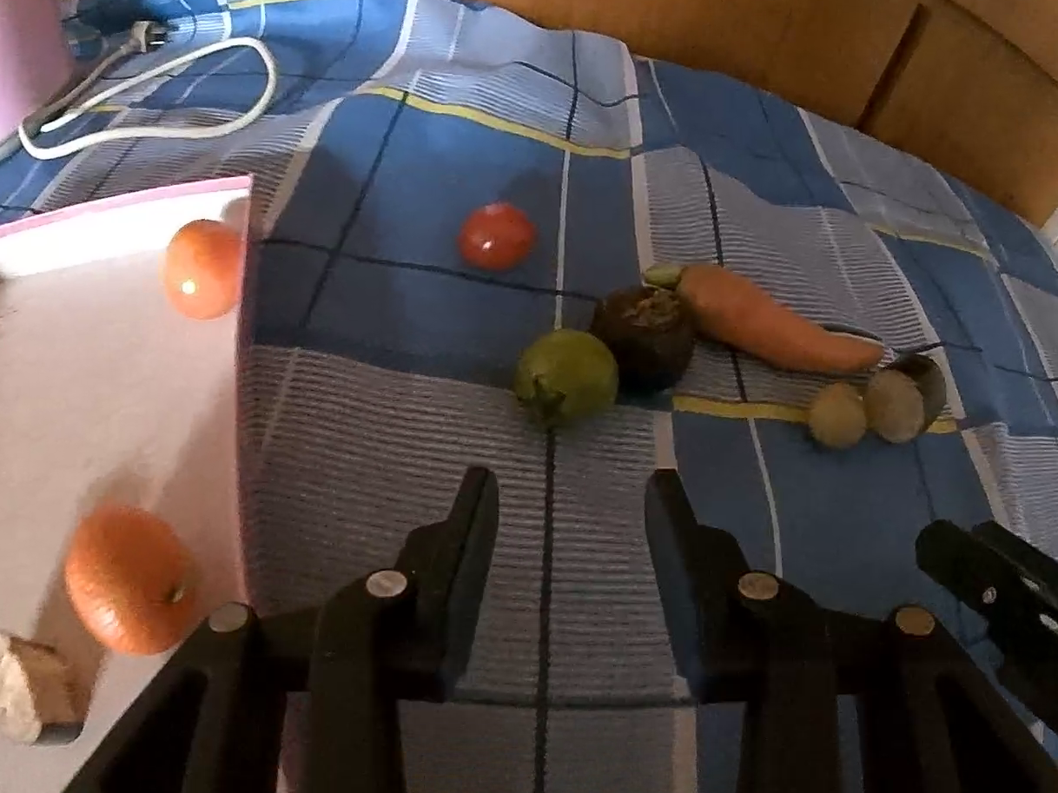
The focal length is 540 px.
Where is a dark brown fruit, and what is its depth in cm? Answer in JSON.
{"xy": [643, 322], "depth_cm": 19.1}
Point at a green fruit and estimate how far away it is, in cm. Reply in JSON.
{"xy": [565, 373], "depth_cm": 16.6}
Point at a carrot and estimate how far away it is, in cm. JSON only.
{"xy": [730, 307], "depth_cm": 20.8}
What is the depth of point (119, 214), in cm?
15.7
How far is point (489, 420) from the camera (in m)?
0.174
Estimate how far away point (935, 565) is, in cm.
13.3
